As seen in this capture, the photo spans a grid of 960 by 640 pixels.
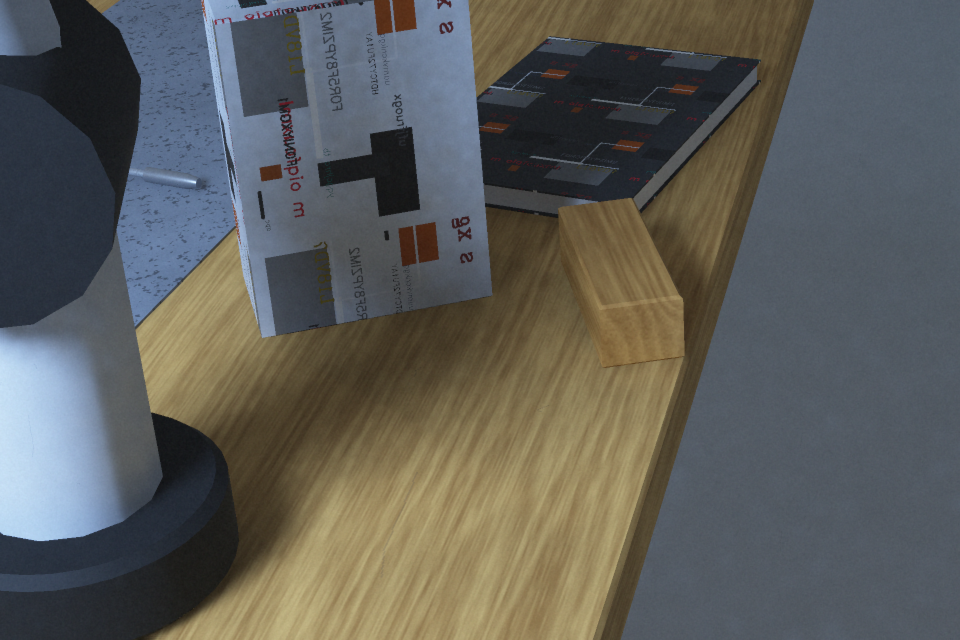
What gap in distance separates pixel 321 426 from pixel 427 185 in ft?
0.394

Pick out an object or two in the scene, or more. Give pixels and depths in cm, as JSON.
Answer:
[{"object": "block", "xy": [621, 283], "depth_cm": 79.4}, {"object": "plug", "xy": [167, 177], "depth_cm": 97.5}]

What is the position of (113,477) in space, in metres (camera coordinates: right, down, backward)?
(-0.125, 0.054, -0.652)

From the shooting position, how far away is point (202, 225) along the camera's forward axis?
3.074 feet

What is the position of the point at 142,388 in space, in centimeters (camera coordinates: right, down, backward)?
(-11.7, 2.4, -66.1)

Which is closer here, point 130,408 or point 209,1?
point 130,408

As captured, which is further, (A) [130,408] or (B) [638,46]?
(B) [638,46]

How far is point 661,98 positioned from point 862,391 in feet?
4.259

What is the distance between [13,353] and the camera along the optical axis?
0.618 meters

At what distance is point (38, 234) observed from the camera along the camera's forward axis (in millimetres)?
583

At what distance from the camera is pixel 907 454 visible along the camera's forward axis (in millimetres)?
2115

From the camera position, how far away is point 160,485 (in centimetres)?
67.9

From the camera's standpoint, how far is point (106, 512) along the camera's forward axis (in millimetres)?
656

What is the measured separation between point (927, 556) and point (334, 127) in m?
1.306

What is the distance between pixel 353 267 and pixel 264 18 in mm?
121

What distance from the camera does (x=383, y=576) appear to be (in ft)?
2.232

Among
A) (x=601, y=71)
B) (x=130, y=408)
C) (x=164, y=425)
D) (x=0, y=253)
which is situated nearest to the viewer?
(x=0, y=253)

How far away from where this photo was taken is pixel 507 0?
118.7cm
